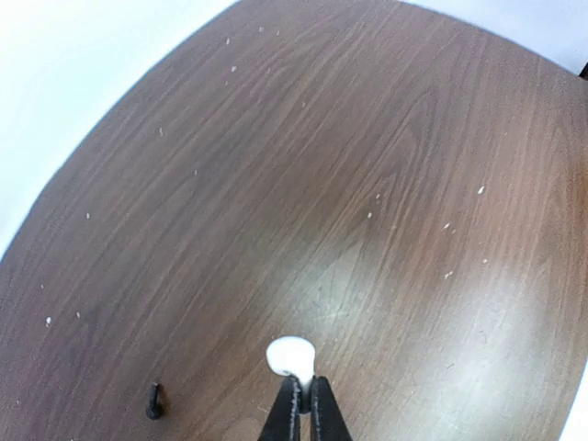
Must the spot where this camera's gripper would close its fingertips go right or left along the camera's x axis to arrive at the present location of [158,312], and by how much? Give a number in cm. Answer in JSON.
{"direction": "left", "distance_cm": 13.7}

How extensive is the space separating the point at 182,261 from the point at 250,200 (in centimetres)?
9.0

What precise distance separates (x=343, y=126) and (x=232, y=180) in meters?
0.134

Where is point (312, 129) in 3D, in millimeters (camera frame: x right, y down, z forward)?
(12, -112, 330)

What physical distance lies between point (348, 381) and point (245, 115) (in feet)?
1.005

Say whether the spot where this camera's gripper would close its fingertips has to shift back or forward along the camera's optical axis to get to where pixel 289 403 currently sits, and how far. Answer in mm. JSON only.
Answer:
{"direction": "back", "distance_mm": 19}

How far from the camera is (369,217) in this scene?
28.1 cm

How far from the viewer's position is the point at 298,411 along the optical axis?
0.076 m

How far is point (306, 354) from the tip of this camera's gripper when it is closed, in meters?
0.013

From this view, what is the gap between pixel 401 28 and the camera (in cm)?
40.6

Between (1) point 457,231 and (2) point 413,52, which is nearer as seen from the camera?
(1) point 457,231

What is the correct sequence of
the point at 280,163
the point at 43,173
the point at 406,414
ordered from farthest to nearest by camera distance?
the point at 43,173 > the point at 280,163 > the point at 406,414

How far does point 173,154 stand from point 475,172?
1.121ft

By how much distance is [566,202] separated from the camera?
10.36 inches

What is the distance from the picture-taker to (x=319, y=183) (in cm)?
30.1

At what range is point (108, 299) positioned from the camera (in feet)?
0.902

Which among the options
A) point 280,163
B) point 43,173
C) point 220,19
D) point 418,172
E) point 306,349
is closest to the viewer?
point 306,349

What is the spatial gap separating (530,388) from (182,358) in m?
0.315

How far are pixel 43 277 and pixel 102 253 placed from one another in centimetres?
10.9

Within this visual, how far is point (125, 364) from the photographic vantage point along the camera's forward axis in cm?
24.7

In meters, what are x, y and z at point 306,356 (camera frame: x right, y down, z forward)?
(0.001, 0.040, 0.094)

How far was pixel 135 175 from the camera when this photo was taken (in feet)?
1.099

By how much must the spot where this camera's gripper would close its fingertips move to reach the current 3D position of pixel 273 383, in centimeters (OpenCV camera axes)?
(-2.5, 7.3, 13.9)

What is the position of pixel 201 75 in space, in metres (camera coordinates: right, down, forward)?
(-0.146, -0.225, 0.397)

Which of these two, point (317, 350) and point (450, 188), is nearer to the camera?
point (317, 350)

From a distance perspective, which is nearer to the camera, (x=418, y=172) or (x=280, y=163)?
(x=418, y=172)

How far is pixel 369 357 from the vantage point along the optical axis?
0.233m
